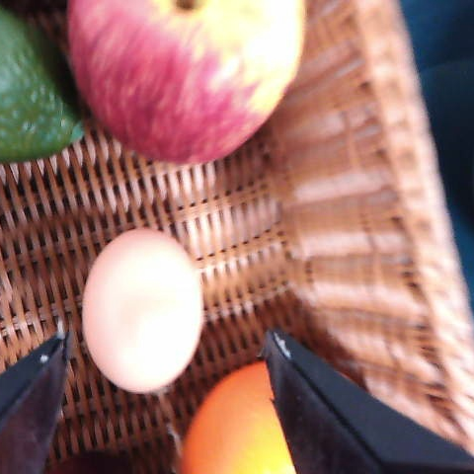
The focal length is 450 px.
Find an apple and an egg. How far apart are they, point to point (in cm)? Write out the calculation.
Apple: pixel (184, 69), depth ~ 11.5 cm
Egg: pixel (142, 307), depth ~ 14.8 cm
Gap in the image plane ~ 6.7 cm
Depth gap = 14.8 - 11.5 = 3.3 cm
Total distance = sqrt(gap in the image plane**2 + depth gap**2) = sqrt(6.7**2 + 3.3**2) = 7.5 cm
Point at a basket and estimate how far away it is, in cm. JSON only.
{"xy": [339, 228], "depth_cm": 16.6}
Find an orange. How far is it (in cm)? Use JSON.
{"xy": [238, 429], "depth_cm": 14.5}
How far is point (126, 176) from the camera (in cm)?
18.7
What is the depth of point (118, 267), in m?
0.150
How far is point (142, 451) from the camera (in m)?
0.192
